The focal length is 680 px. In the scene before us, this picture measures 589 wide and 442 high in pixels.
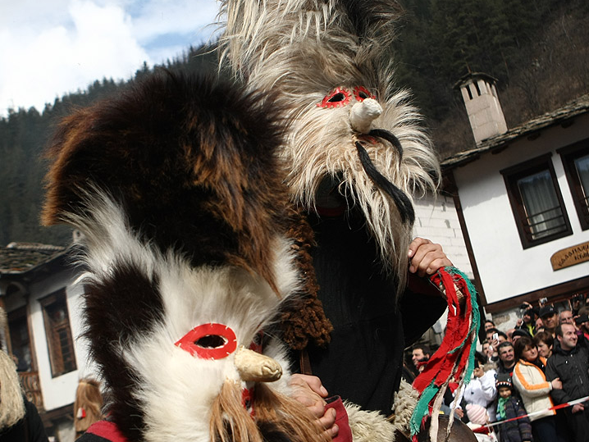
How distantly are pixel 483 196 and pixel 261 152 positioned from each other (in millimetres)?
16440

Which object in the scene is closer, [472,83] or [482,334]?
[482,334]

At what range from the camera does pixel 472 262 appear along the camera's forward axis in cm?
1711

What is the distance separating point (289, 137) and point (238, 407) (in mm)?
824

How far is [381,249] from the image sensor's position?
71.8 inches

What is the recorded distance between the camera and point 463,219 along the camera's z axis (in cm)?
1727

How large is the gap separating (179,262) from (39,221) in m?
0.35

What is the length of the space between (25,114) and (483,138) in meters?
54.0

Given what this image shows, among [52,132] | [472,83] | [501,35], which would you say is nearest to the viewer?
[52,132]

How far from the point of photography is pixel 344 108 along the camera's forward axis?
188 cm

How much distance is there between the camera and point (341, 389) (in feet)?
5.77

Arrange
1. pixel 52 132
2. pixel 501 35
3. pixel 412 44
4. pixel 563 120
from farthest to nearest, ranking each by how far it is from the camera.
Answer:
pixel 501 35, pixel 412 44, pixel 563 120, pixel 52 132

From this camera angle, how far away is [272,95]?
1496 millimetres

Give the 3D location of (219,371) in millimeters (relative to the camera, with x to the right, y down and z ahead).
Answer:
(-135, 271, 1216)

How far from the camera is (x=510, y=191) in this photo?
1681cm

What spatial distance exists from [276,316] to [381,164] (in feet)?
1.97

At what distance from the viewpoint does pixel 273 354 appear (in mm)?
1473

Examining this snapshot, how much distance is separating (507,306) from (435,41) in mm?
23944

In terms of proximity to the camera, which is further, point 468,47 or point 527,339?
point 468,47

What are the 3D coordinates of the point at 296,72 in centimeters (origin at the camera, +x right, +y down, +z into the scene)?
(0, -42, 192)

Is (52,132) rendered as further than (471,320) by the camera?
No

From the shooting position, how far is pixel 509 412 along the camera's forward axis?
7739mm

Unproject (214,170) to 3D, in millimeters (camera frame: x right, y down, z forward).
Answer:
(-150, -95, 1261)
